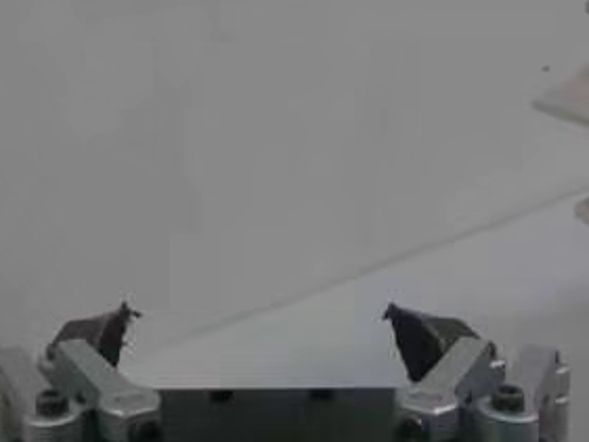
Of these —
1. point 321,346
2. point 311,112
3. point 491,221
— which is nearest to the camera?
point 321,346

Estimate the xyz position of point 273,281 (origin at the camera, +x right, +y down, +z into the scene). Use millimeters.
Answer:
(-22, 57, 668)

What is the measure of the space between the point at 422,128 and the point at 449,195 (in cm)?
7.2

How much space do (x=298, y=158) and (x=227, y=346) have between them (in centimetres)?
18.2

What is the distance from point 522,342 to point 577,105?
0.779 ft

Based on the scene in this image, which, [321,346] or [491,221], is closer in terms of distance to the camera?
[321,346]

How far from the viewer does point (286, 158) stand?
63.3cm

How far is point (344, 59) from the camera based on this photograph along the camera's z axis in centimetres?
61.4

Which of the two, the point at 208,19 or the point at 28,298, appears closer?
the point at 208,19

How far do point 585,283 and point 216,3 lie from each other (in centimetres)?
36.9

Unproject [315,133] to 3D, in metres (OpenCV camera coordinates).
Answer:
(0.018, -0.081, 0.631)

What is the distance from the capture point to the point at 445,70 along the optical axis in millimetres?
634

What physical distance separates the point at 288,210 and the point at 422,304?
0.484ft

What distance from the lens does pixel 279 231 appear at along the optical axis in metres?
0.654

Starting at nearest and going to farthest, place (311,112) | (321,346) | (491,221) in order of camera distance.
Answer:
(321,346), (311,112), (491,221)

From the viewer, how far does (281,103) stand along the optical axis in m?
0.617

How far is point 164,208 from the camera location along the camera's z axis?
627mm

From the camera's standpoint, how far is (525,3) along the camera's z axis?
62.9 cm

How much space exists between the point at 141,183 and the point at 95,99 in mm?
86

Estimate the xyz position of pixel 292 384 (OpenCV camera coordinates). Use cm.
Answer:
(-0.3, 12.3, 53.7)

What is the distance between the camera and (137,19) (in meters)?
0.570

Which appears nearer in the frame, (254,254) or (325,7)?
(325,7)

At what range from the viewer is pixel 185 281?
2.141 ft
